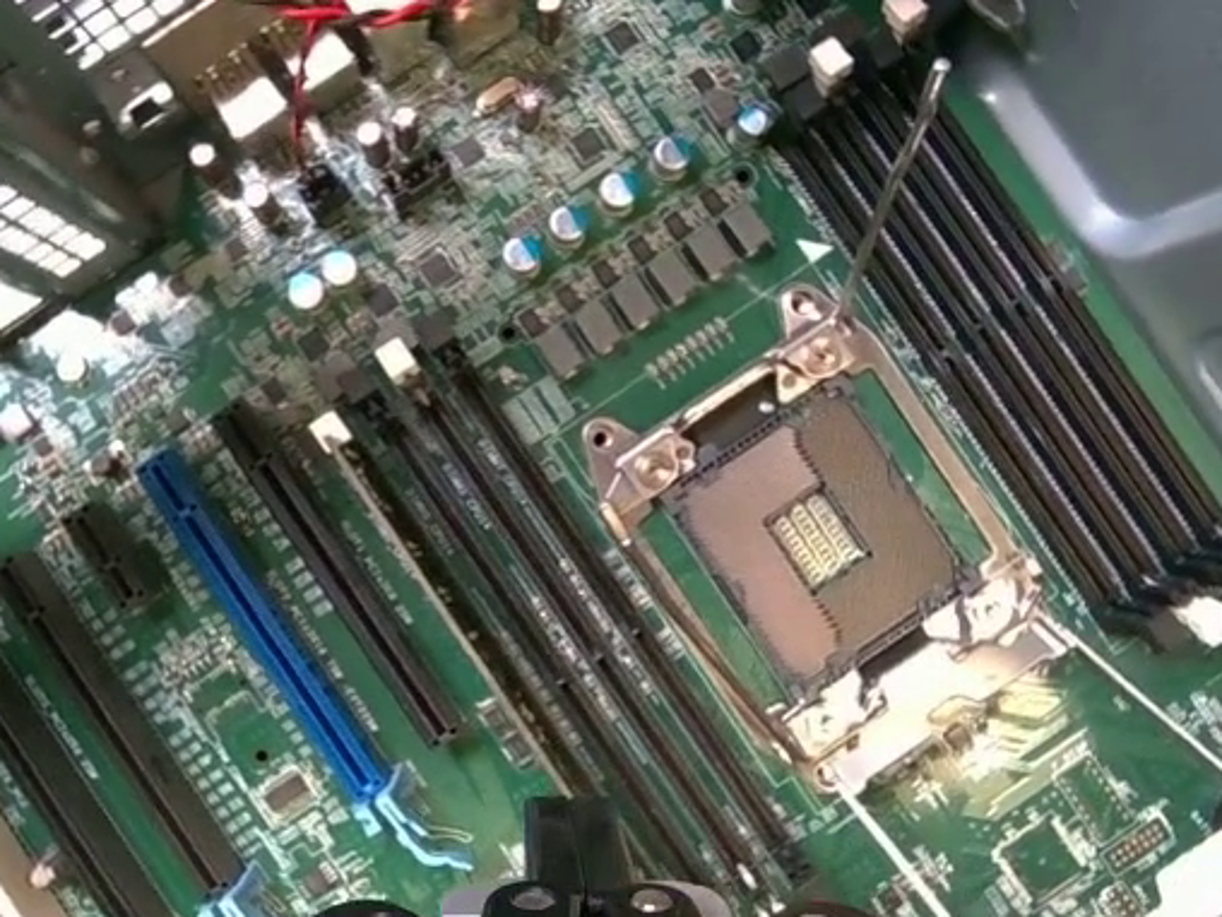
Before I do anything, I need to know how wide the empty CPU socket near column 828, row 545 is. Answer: 4.9 centimeters
